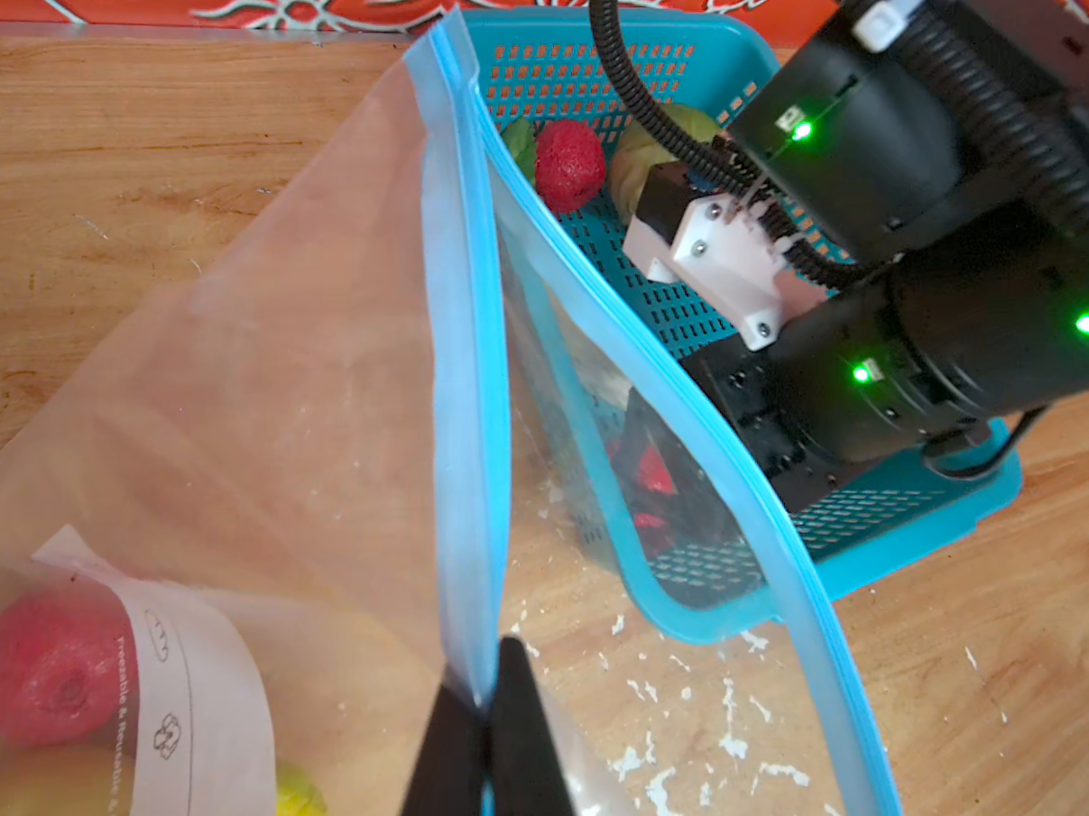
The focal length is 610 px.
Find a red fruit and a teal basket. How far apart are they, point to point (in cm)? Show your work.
Red fruit: at (572, 156), depth ≈ 42.4 cm
Teal basket: at (705, 62), depth ≈ 46.9 cm
Offset across the image ≈ 13.5 cm
Depth offset = 46.9 - 42.4 = 4.5 cm
Straight-line distance = √(offset across the image² + depth offset²) = √(13.5² + 4.5²) = 14.2 cm
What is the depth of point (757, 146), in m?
0.179
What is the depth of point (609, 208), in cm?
48.1
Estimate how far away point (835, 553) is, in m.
0.289
